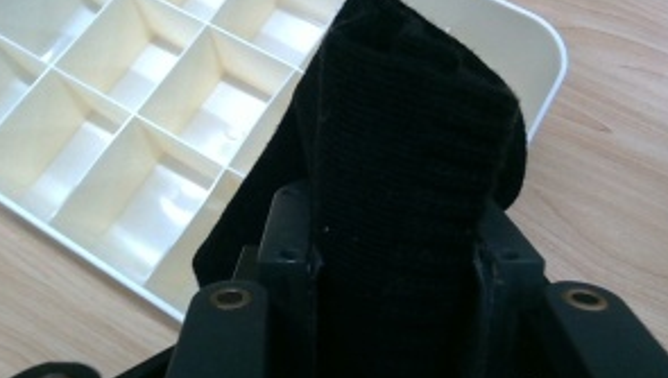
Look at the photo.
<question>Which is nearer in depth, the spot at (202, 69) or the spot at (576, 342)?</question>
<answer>the spot at (576, 342)</answer>
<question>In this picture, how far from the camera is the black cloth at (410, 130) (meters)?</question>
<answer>0.071 m</answer>
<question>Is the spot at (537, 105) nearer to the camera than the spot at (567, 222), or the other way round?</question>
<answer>the spot at (537, 105)</answer>
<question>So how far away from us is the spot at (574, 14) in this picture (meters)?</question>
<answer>0.320 m</answer>
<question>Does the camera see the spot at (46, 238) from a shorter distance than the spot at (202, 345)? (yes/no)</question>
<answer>no</answer>
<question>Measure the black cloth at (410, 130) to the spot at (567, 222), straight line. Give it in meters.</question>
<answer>0.237 m</answer>
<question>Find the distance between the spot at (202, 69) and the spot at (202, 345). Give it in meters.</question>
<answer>0.246 m</answer>
